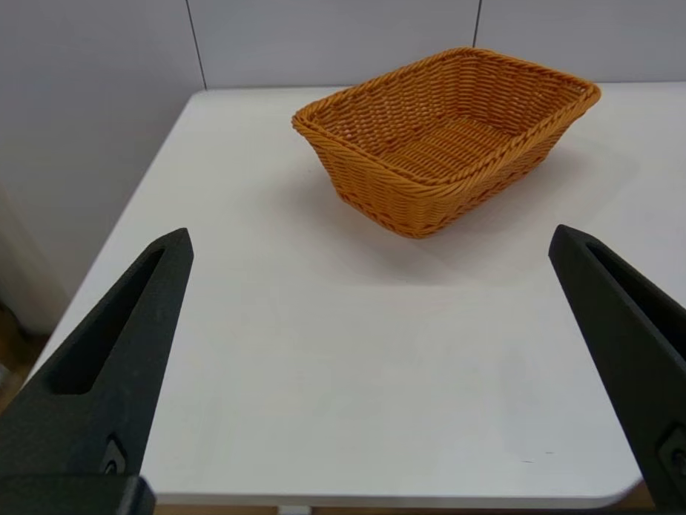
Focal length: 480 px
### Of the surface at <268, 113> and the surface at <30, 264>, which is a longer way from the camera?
The surface at <30, 264>

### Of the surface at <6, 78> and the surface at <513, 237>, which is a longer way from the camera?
The surface at <6, 78>

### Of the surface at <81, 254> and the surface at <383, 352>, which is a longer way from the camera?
The surface at <81, 254>

